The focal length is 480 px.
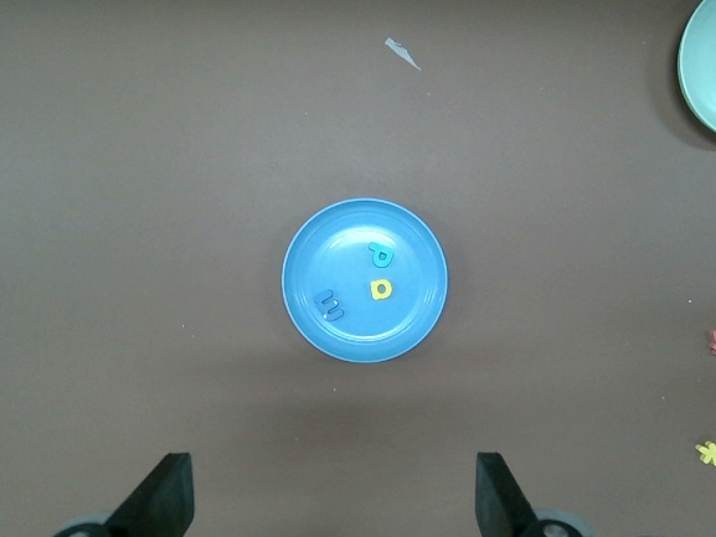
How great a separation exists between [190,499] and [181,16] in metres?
0.597

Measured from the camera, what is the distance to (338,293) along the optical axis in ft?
1.952

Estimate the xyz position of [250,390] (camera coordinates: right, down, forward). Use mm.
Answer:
(-137, 155, 609)

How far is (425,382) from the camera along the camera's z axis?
1.990ft

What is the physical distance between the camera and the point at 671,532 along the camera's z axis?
0.613 m

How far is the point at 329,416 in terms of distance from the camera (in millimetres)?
610

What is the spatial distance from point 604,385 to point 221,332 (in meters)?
0.493

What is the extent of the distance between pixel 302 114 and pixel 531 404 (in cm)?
46.5

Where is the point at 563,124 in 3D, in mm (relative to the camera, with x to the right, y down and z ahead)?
(253, -177, 589)

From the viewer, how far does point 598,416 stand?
1.989 ft

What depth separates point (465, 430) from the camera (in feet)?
1.998

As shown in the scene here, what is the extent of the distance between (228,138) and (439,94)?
0.263 meters

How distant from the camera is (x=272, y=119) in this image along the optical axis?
1.942 ft

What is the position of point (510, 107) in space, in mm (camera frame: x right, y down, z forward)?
(187, -197, 588)

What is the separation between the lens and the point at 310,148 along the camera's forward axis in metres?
0.593

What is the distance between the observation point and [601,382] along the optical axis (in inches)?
23.78

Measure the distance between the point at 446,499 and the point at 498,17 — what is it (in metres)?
0.607

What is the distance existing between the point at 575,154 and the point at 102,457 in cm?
71.2
